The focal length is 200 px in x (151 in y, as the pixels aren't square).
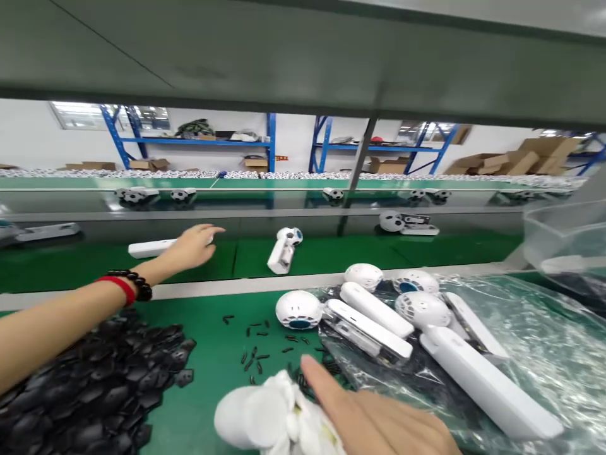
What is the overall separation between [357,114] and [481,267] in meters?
0.94

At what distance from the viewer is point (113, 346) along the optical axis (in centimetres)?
22.4

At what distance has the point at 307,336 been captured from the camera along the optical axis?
0.28 m

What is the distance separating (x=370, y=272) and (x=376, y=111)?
1.01m

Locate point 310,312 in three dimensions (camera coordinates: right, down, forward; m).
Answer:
(0.009, 0.146, 0.259)

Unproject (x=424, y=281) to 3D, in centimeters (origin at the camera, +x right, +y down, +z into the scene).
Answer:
(19.6, 11.7, 34.4)

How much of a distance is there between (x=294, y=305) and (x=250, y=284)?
129 mm

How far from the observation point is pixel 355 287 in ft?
1.05

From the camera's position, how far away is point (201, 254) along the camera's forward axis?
0.32m

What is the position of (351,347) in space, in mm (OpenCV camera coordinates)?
(62, 210, 268)

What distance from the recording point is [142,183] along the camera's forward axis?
11.393 ft

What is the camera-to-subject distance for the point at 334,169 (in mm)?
3285

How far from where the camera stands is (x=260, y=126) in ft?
8.81

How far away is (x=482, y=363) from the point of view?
0.755 feet

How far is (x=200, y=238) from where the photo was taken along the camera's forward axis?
13.49 inches
